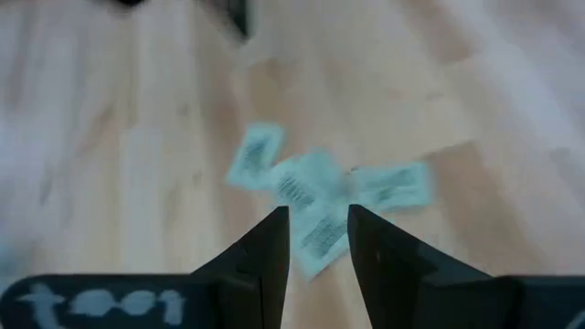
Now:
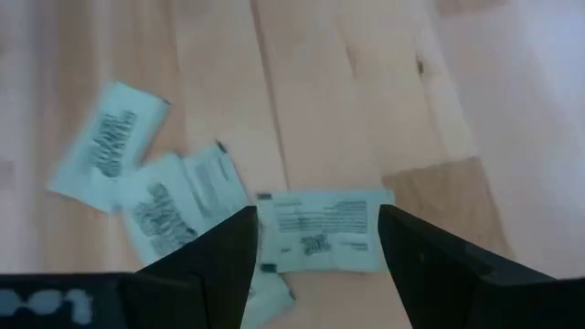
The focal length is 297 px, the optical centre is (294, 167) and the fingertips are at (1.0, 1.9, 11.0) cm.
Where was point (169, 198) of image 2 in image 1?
[294, 179]
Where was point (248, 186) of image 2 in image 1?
[340, 168]
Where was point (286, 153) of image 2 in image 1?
[360, 147]
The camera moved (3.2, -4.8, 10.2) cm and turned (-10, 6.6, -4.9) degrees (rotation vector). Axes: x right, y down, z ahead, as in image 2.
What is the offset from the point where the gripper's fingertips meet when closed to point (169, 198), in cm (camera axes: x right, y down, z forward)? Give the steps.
Same point in image 1: (294, 179)
Lens distortion: small
Without the rotation = (294, 179) rotated by (10, -6.6, 4.9) degrees = (261, 125)
Shift in x = 261 − 169 = 92 px
Pixels from centre = 261 − 294 = -33 px
Depth = (focal length × move right − pixels from centre × move ahead) ÷ shift = (297 × 3.2 − (-33) × 10.2) ÷ 92 = (950.4 − (-336.6)) ÷ 92 = 1287 ÷ 92 = 14.0 cm
Right of the camera = (x − centre x) × depth ÷ focal length = (169 − 294) × 14.0 ÷ 297 = -5.9 cm
Down from the camera = (y − centre y) × depth ÷ focal length = (198 − 167) × 14.0 ÷ 297 = 1.5 cm
Offset = (right, down, depth) − fingertips = (-5.9, 1.5, 14.0) − (1.0, 1.9, 11.0) = (-6.9, -0.4, 3.0) cm
Between the fingers? no
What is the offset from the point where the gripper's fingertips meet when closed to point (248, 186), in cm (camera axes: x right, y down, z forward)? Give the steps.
Same point in image 1: (340, 168)
Lens distortion: small
Without the rotation = (340, 168) rotated by (10, -6.6, 4.9) degrees = (308, 118)
Shift in y = 118 − 186 = -68 px
Pixels from centre = 118 − 167 = -49 px
Depth = (focal length × move down − pixels from centre × move ahead) ÷ shift = (297 × (-4.8) − (-49) × 10.2) ÷ (-68) = (-1425.6 − (-499.8)) ÷ (-68) = -925.8 ÷ (-68) = 13.6 cm
Right of the camera = (x − centre x) × depth ÷ focal length = (248 − 294) × 13.6 ÷ 297 = -2.1 cm
Down from the camera = (y − centre y) × depth ÷ focal length = (186 − 167) × 13.6 ÷ 297 = 0.9 cm
Offset = (right, down, depth) − fingertips = (-2.1, 0.9, 13.6) − (1.0, 1.9, 11.0) = (-3.1, -1.0, 2.6) cm
Between the fingers? no
